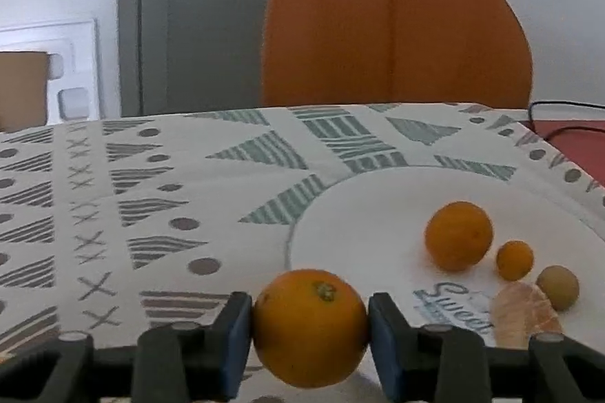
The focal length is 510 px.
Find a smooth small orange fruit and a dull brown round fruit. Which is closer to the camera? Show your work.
Smooth small orange fruit: at (309, 315), depth ~ 13.1 cm
Dull brown round fruit: at (557, 281), depth ~ 27.9 cm
Depths: 13.1 < 27.9
Answer: smooth small orange fruit
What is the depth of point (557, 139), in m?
0.543
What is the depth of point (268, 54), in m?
0.652
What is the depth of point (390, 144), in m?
0.459
